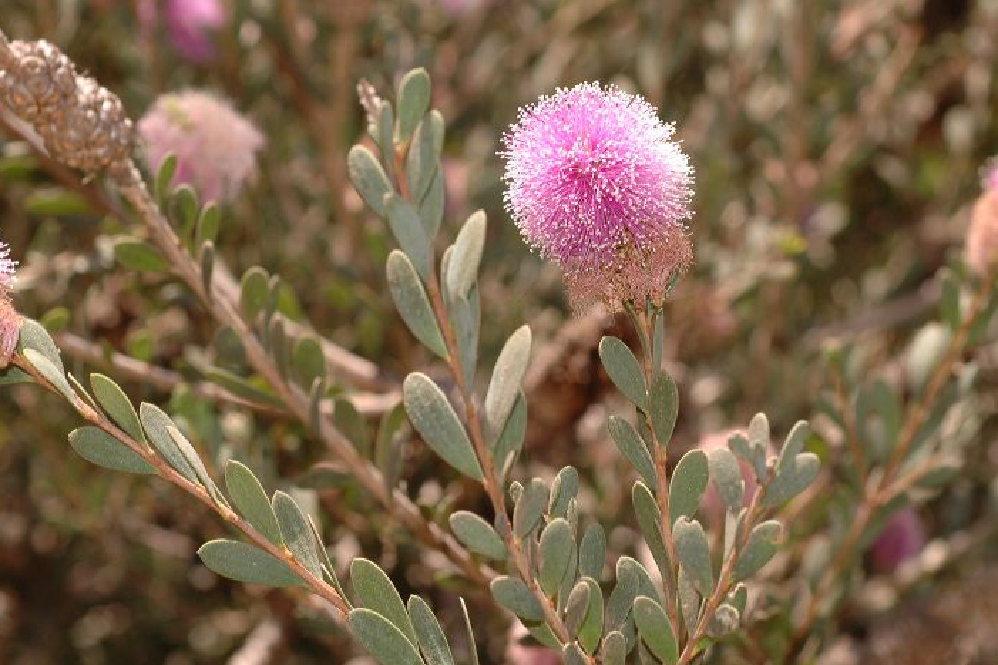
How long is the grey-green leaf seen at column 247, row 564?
1.4 cm

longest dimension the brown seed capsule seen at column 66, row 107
2.5 cm

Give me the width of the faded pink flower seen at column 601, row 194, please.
2.5 cm

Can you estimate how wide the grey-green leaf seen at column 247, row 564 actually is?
0.5 cm

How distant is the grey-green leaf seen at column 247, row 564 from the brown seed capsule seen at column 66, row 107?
8.7 cm

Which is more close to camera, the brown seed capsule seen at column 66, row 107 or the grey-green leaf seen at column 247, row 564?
The grey-green leaf

